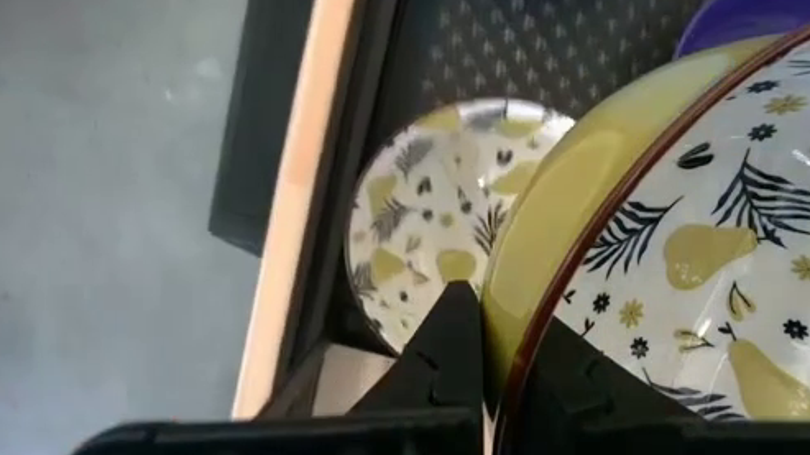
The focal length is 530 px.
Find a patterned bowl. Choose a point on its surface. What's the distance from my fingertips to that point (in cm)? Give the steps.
Where the fingertips would meet: pixel (496, 310), depth ≈ 11.0 cm
Patterned bowl: pixel (447, 176), depth ≈ 24.8 cm
Forward = object depth - fingertip depth = 24.8 - 11.0 = 13.8 cm
Right of the fingertips ≈ -1.0 cm
Down from the fingertips ≈ -3.8 cm
Distance = √(forward² + right² + down²) = √(13.8² + (-1.0)² + (-3.8)²) = 14.3 cm
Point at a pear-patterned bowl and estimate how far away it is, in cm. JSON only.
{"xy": [761, 280], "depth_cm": 14.2}
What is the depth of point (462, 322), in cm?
8.6
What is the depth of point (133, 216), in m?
1.145
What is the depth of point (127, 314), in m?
1.175
